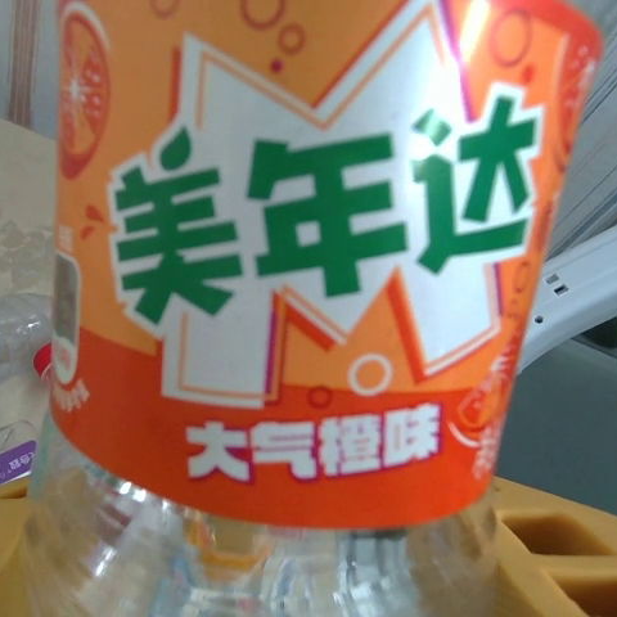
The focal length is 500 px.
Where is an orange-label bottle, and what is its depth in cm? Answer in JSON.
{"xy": [309, 187], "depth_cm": 4.2}
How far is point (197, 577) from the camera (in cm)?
4.9
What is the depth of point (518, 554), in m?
0.061
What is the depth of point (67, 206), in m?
0.052
